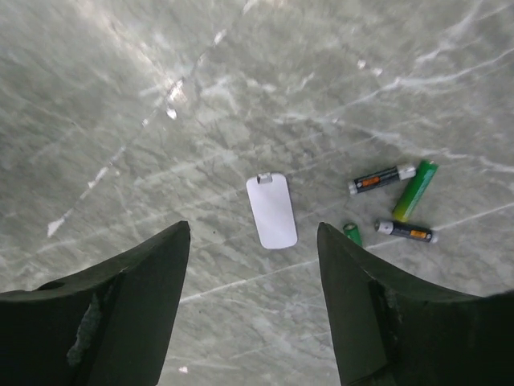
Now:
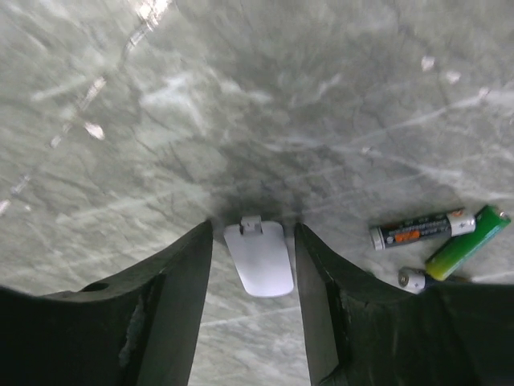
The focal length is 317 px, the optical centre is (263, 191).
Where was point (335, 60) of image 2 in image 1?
[309, 65]
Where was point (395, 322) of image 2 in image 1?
on the gripper
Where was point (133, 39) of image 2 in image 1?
[201, 57]
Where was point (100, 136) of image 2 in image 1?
[174, 117]
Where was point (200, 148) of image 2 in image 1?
[233, 123]
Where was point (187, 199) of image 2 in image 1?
[223, 161]
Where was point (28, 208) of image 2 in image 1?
[118, 173]
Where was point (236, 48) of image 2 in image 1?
[255, 60]
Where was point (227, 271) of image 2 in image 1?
[248, 226]
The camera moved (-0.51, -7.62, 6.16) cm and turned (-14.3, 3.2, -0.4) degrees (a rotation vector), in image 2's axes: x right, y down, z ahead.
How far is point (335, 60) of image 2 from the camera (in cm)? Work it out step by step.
Same point in image 1: (309, 65)
Lens distortion: small
Corrected for the turn = (309, 65) rotated by (14.3, -3.2, 0.4) degrees = (298, -37)
Shift in y = -37 - 60 = -97 px
Pixels from centre = -37 - 191 = -228 px
Depth = (focal length * move down - pixels from centre * move ahead) / shift = (317 * (-7.62) - (-228) * 6.16) / (-97) = (-2415.54 - (-1404.48)) / (-97) = -1011.06 / (-97) = 10.4 cm
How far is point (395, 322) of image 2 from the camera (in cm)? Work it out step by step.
Same point in image 1: it moves with the camera, so can't triangulate
Estimated depth ≈ 4.1 cm
